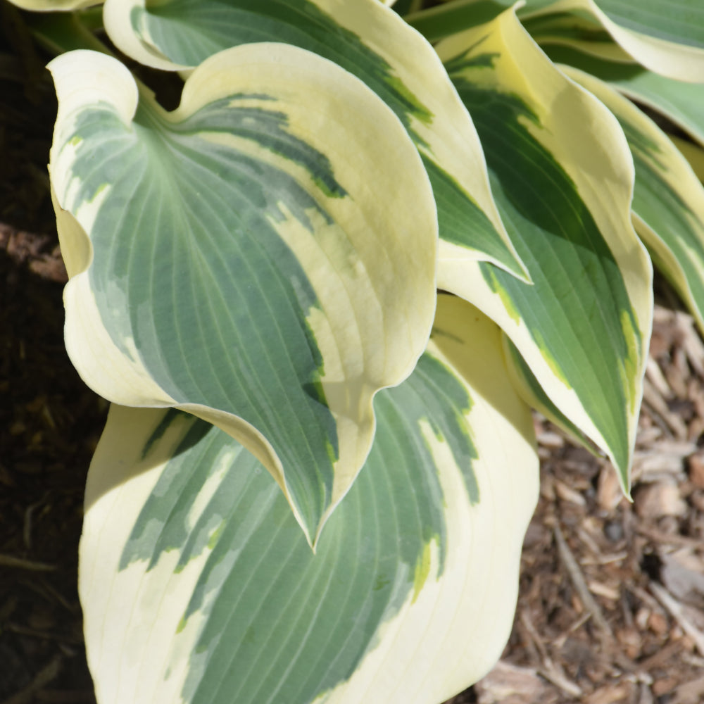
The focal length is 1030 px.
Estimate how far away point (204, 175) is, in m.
0.334
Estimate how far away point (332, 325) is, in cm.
31.2
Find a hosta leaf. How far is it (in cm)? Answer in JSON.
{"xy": [248, 255], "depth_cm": 32.2}
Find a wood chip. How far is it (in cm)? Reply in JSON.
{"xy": [659, 500], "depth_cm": 47.5}
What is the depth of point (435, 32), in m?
0.423
